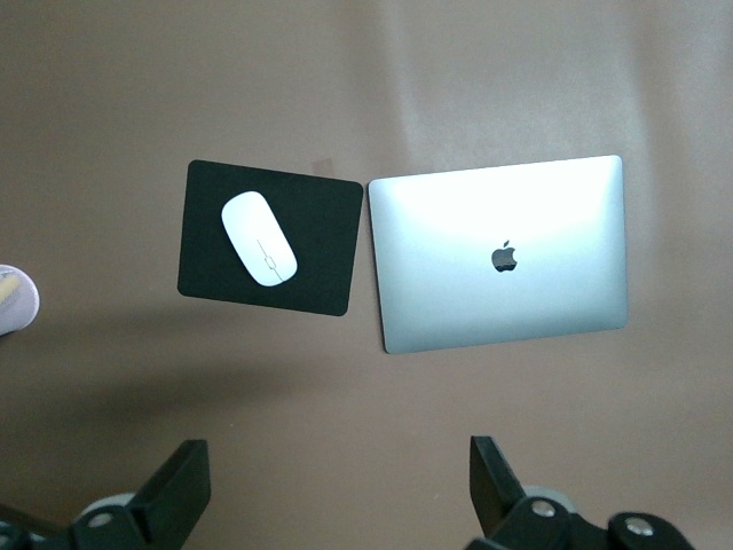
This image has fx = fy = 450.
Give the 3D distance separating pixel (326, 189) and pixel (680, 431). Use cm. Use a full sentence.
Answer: The 3D distance between pixel (326, 189) and pixel (680, 431) comes to 54.8 centimeters.
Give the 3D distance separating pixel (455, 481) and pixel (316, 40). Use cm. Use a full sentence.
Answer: The 3D distance between pixel (455, 481) and pixel (316, 40) comes to 56.5 centimeters.
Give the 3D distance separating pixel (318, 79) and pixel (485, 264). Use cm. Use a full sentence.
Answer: The 3D distance between pixel (318, 79) and pixel (485, 264) comes to 28.9 centimeters.
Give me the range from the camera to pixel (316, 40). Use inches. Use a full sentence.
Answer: Relative to the camera, pixel (316, 40) sits at a depth of 19.7 inches.
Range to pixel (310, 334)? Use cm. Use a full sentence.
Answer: The estimated depth of pixel (310, 334) from the camera is 54.4 centimeters.
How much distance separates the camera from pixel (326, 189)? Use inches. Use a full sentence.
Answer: The depth of pixel (326, 189) is 20.5 inches.
